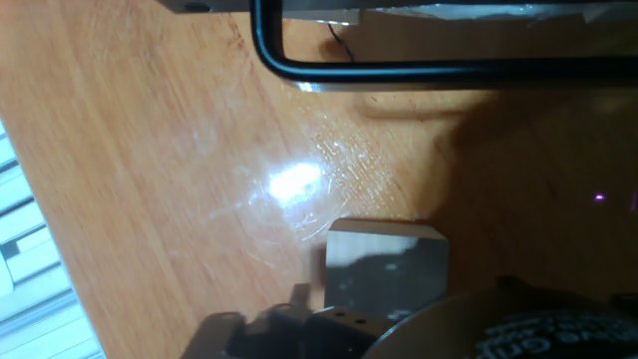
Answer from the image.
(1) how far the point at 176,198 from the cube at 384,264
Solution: approx. 5.6 in
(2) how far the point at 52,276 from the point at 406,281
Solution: approx. 9.1 in
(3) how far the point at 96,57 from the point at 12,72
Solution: approx. 2.3 in
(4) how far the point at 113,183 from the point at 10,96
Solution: approx. 3.6 in
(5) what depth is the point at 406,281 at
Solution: approx. 8.5 in
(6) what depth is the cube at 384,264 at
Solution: approx. 8.6 in
